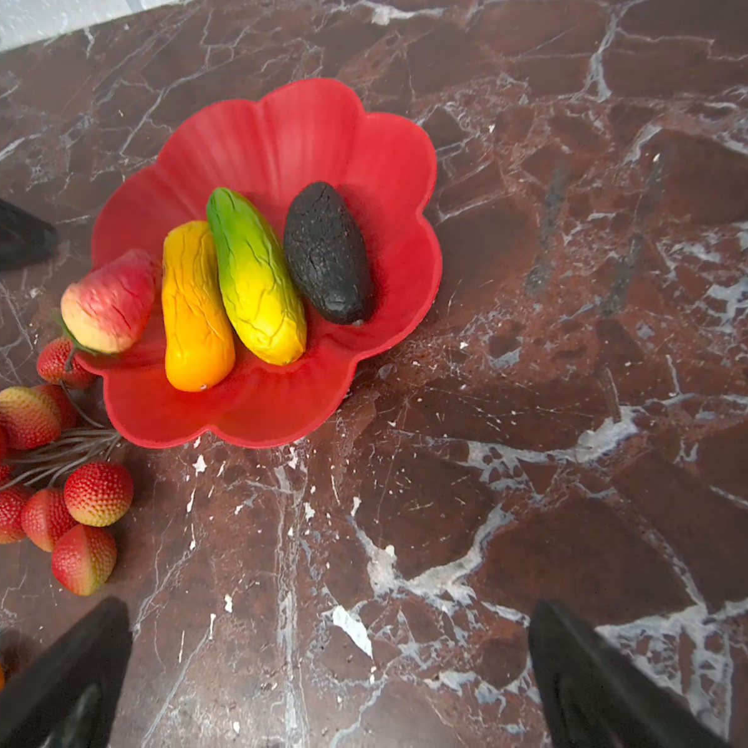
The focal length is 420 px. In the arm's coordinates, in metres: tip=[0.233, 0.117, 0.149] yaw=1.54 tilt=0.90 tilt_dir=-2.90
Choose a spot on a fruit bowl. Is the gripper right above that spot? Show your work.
Fruit bowl: at (292, 130)
Where the gripper would land: (408, 582)
Error right in the picture: about -0.058 m
Error up in the picture: about 0.283 m
Picture right, in the arm's axes = (cos(yaw), sin(yaw)) = (cos(1.54), sin(1.54)) = (0.031, 1.000)
Picture up, in the arm's axes = (-sin(yaw), cos(yaw)) = (-1.000, 0.031)
Move = error right * picture right + error up * picture up = -0.058 * (0.031, 1.000) + 0.283 * (-1.000, 0.031) = (-0.285, -0.049) m
Goal = tip + move = (0.233, 0.117) + (-0.285, -0.049) = (-0.052, 0.068) m
Length of the move = sqrt((-0.285)^2 + (-0.049)^2) = 0.289 m
Lined up (within 0.02 m)? 0.289 >= 0.02, so no
